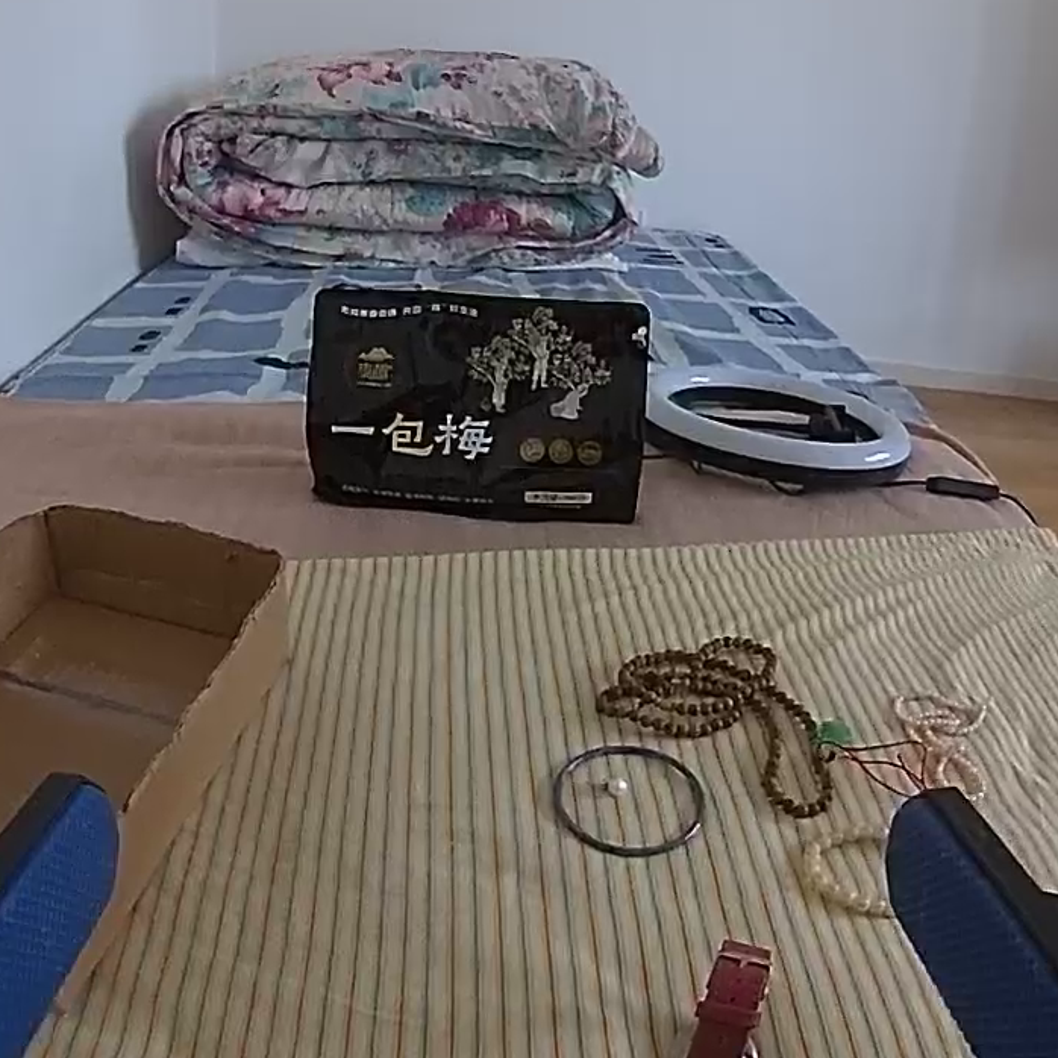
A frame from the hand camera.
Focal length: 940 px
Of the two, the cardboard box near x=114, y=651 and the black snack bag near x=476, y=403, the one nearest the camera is the cardboard box.
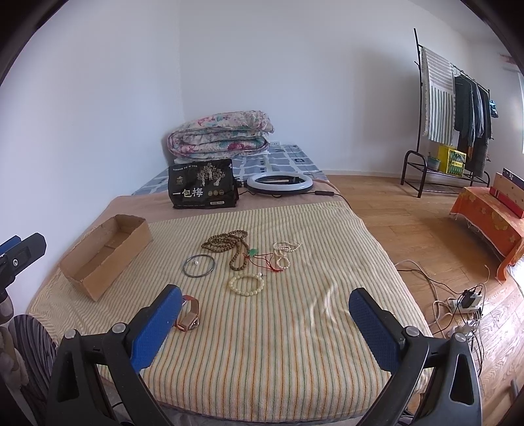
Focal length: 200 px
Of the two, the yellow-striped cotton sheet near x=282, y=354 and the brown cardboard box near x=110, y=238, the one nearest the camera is the yellow-striped cotton sheet.
